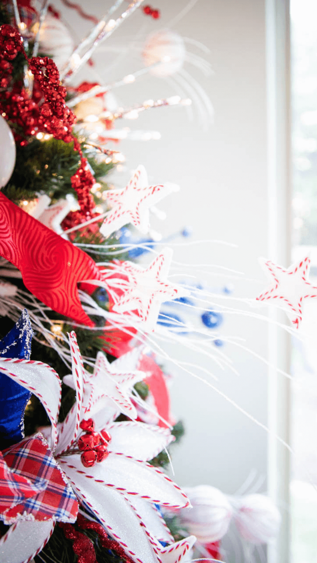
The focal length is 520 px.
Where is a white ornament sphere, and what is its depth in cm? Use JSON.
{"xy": [206, 513], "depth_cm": 82.8}
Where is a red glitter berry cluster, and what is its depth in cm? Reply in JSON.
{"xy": [52, 100], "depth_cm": 61.2}
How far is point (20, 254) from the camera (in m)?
0.585
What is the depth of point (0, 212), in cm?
57.2
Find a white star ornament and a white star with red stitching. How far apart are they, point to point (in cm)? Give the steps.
White star ornament: pixel (134, 203), depth ≈ 59.1 cm
White star with red stitching: pixel (147, 289), depth ≈ 56.4 cm
Offset in the image plane ≈ 9.8 cm
Depth offset = 59.1 - 56.4 = 2.7 cm
Straight-line distance = sqrt(offset in the image plane^2 + depth offset^2) = sqrt(9.8^2 + 2.7^2) = 10.2 cm
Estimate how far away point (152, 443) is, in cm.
60.6
